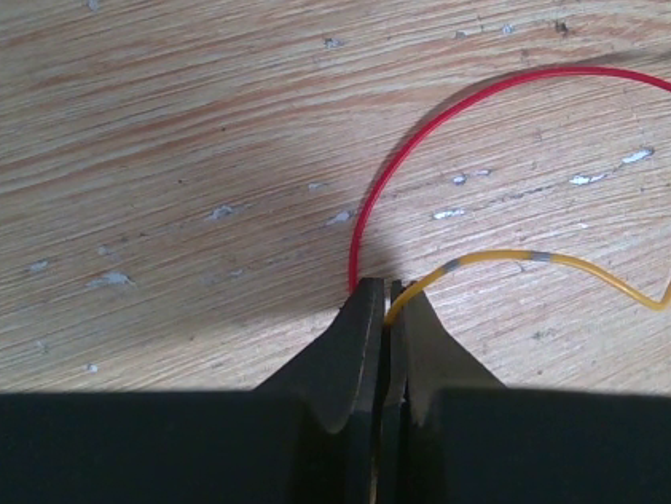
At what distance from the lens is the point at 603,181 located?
6.16 inches

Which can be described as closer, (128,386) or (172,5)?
(172,5)

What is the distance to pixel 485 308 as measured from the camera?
165 mm

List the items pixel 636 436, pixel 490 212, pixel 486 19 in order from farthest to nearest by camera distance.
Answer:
pixel 490 212
pixel 486 19
pixel 636 436

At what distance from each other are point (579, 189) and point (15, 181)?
12.9cm

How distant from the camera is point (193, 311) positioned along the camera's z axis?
0.147 metres

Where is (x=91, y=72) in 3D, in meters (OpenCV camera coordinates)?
(-0.046, -0.034, 0.121)

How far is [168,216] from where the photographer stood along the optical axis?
0.136 metres

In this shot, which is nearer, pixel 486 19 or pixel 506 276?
pixel 486 19

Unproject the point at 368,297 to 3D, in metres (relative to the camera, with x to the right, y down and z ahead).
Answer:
(0.007, 0.009, 0.125)

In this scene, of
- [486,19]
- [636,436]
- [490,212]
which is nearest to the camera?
[636,436]

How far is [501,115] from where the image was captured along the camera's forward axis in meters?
0.143

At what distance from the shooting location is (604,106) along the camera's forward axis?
0.148 meters

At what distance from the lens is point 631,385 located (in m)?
0.189

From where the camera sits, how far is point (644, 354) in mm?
185

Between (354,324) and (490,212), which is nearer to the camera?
(354,324)

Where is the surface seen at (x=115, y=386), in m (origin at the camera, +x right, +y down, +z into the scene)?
(-0.051, 0.031, 0.150)

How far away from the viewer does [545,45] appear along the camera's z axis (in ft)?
0.453

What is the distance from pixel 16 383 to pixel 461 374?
105mm

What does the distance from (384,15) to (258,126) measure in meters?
0.035

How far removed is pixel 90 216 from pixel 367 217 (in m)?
0.060

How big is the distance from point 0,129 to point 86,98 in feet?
0.056
